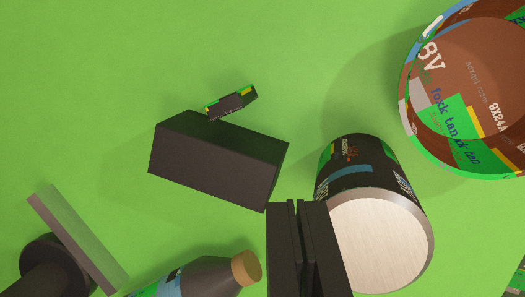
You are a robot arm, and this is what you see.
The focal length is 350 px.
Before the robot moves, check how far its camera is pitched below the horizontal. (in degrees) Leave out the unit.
69
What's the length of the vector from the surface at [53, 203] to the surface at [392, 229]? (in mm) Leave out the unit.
336
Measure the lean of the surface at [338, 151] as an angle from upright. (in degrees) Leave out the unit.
0
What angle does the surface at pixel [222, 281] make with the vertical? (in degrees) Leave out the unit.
58
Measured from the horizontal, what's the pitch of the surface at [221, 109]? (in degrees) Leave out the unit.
0
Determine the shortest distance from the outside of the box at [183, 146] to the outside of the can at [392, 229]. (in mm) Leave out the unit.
29
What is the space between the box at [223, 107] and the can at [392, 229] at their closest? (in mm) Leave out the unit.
71
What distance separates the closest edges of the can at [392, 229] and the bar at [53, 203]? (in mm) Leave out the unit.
243
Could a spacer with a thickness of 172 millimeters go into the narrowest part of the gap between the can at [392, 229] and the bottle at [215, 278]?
No
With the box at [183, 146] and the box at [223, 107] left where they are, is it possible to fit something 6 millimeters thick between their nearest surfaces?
Yes
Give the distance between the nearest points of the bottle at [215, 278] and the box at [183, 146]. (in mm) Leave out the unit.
63
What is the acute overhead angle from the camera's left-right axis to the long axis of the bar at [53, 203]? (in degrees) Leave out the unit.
54
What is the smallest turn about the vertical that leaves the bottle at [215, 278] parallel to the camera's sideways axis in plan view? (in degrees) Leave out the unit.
34
